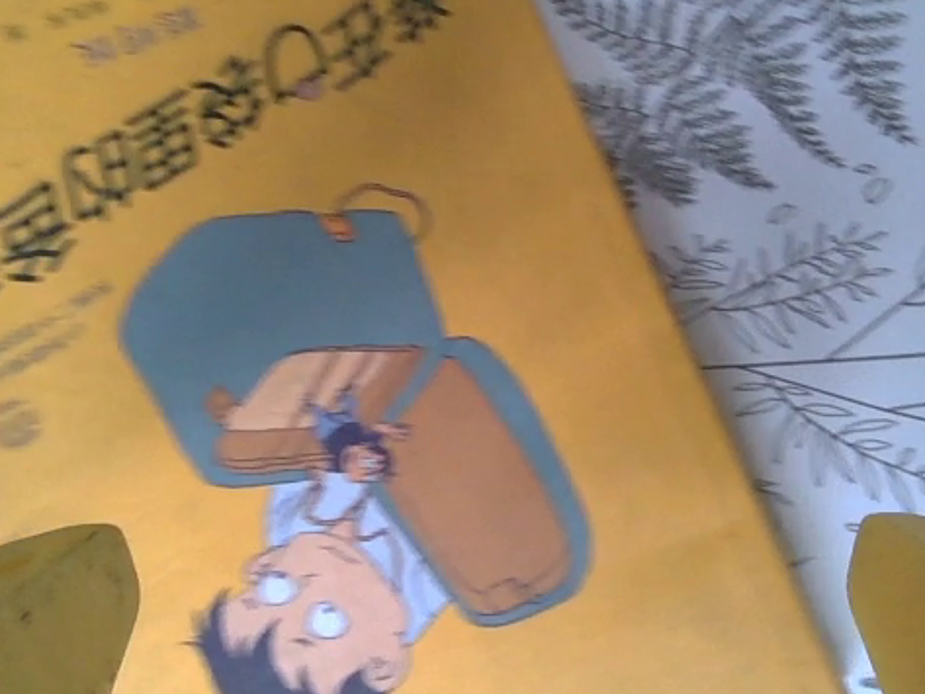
Operator: Is the separation between the yellow book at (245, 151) and the tool tip below 2 in? Yes or no?
Robot: No
